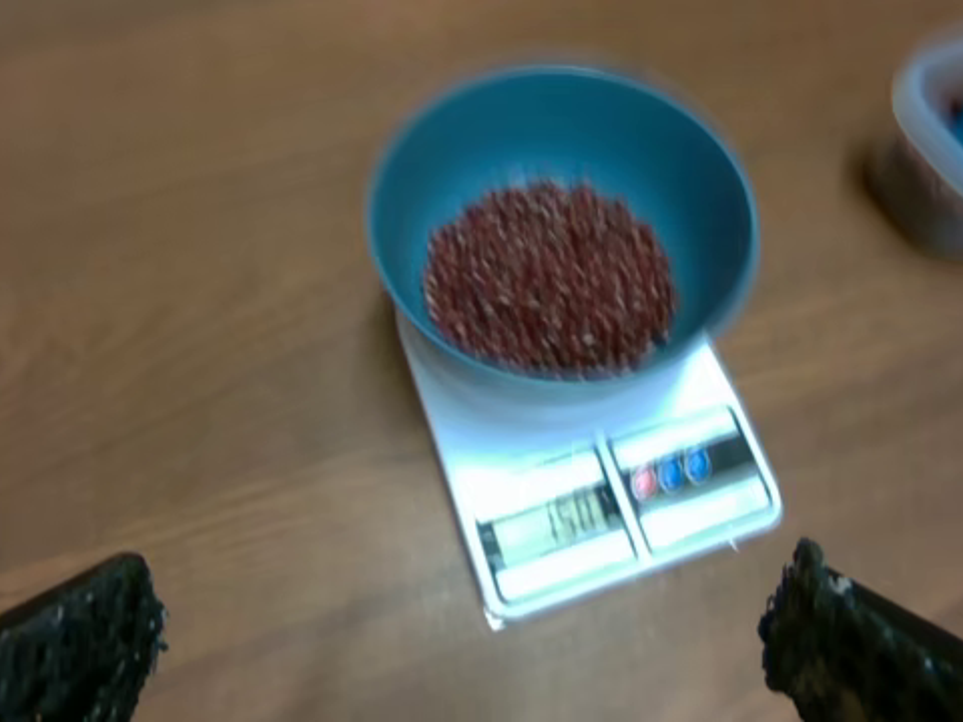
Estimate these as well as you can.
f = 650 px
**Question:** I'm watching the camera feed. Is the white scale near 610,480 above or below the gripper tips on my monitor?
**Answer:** Above.

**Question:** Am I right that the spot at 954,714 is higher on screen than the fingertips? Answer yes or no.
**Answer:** No.

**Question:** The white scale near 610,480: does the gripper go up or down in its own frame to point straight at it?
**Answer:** down

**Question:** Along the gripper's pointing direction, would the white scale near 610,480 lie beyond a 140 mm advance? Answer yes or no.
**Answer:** Yes.

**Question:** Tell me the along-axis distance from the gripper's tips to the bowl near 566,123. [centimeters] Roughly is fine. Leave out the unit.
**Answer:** 28

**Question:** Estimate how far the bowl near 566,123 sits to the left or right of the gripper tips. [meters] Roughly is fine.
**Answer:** right: 0.05

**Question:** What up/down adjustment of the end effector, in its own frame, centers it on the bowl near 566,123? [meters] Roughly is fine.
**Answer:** up: 0.04

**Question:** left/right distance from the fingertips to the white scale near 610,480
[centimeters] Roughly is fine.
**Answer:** right: 6

